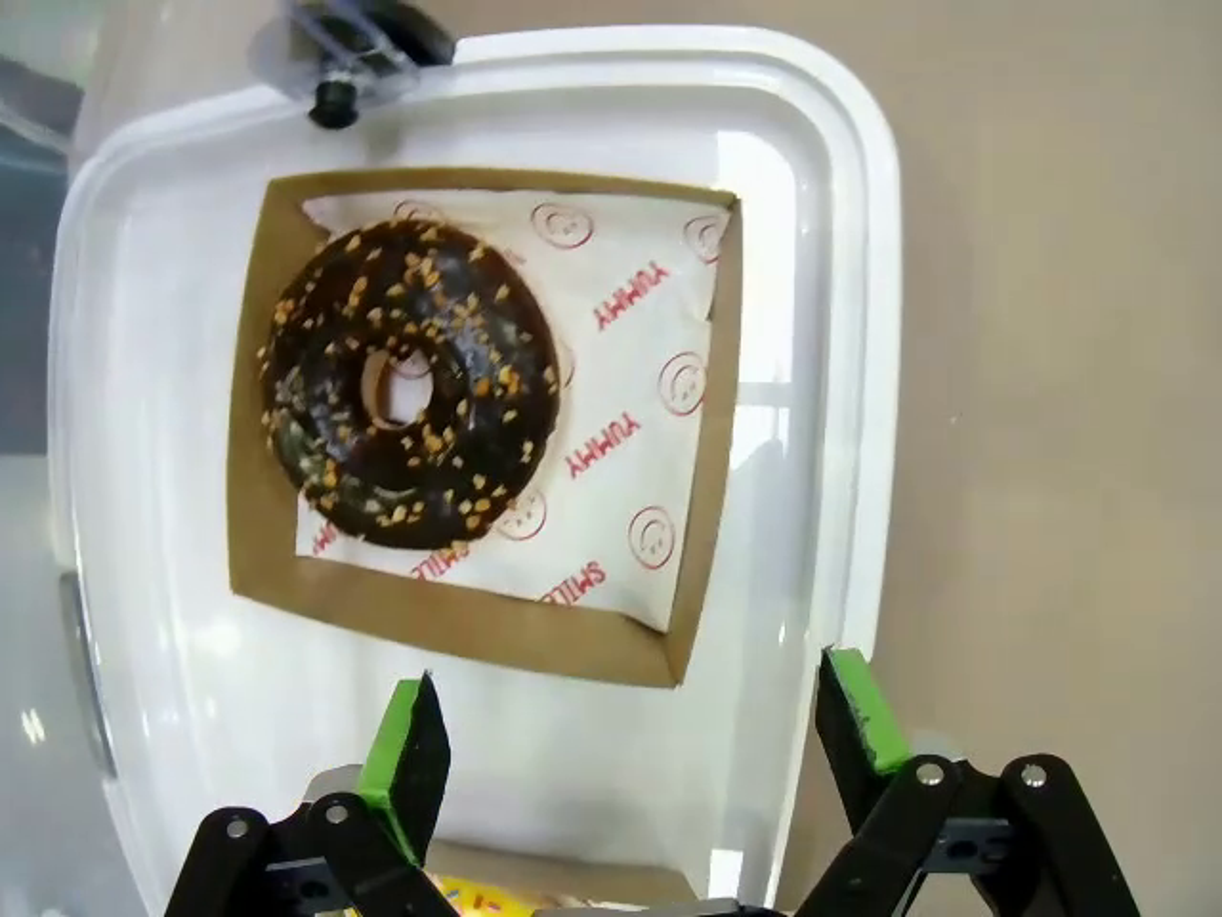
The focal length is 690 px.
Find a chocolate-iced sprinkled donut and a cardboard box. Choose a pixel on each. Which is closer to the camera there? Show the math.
Chocolate-iced sprinkled donut: at (396, 287), depth ≈ 16.9 cm
Cardboard box: at (575, 640), depth ≈ 19.4 cm
Comparison: 16.9 < 19.4
Closer: chocolate-iced sprinkled donut
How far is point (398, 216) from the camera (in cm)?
18.6
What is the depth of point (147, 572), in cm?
23.7
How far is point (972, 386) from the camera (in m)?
0.193
